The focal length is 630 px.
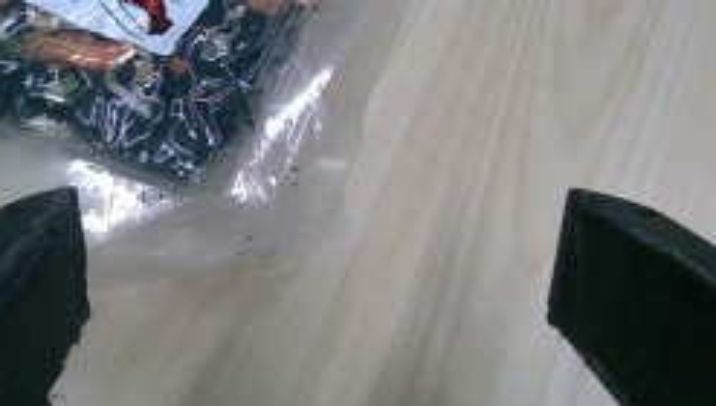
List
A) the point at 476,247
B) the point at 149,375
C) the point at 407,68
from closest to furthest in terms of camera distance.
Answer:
the point at 149,375 → the point at 476,247 → the point at 407,68

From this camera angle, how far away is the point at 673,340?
0.081 metres

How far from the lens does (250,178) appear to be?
0.153 metres

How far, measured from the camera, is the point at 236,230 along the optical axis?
0.480 feet

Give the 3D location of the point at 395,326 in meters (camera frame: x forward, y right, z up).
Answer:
(0.139, 0.008, -0.027)

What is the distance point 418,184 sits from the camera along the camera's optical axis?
157 mm

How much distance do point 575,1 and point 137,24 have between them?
125 millimetres

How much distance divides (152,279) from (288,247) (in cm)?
3.2

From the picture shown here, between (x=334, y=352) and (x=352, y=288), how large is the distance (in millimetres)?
15

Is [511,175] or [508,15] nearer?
[511,175]

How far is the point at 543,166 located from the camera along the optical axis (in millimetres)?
162

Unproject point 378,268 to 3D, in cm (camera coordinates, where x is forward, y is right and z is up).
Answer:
(14.5, 0.4, -1.5)

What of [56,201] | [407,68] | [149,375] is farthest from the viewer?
[407,68]

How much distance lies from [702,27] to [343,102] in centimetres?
10.4

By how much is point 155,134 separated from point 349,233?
0.173ft

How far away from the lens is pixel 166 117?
150mm

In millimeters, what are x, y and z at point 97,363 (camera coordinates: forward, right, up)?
(129, -56, -34)

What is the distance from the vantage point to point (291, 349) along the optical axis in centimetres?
13.5

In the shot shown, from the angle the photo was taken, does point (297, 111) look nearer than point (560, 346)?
No

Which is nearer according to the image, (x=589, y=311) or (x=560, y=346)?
(x=589, y=311)

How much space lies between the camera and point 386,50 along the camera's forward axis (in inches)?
6.96

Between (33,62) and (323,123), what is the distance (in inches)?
3.03

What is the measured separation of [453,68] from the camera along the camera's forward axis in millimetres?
175
